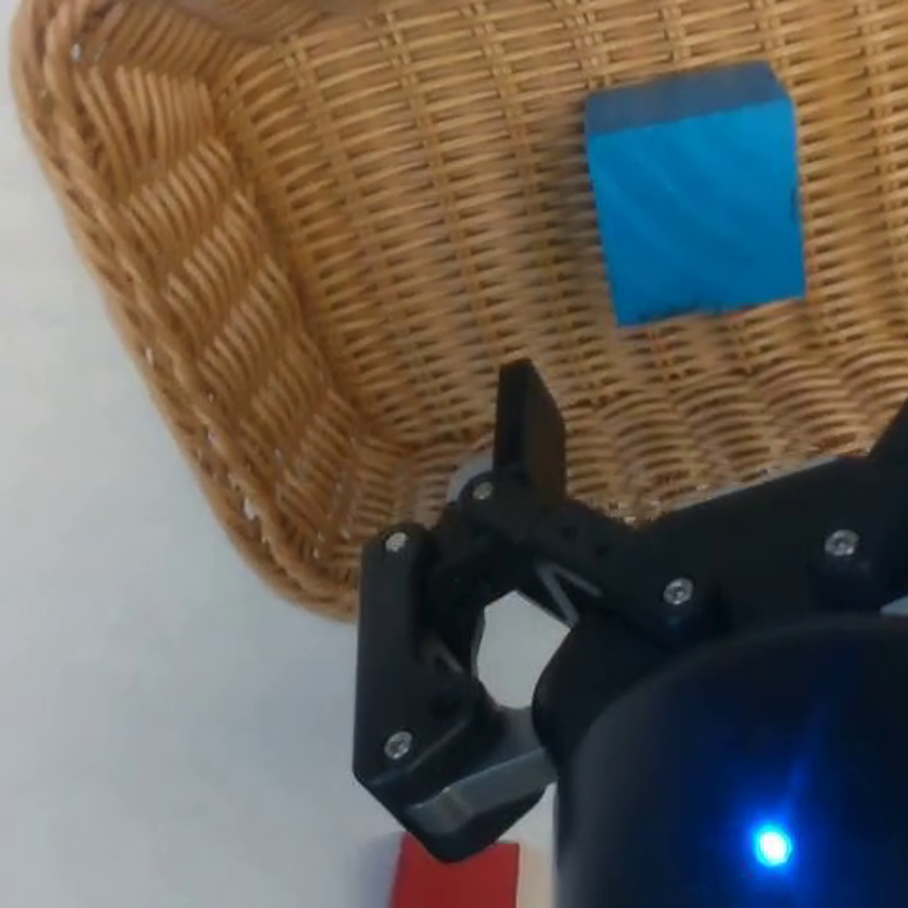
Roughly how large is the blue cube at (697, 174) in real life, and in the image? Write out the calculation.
Actual size: about 6.5 cm
Edges: (681, 74), (719, 313)
Apparent size = sqrt((719 - 681)^2 + (313 - 74)^2) = 242 px
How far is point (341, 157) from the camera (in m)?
0.329
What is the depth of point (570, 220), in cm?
33.7
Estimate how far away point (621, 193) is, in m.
0.281
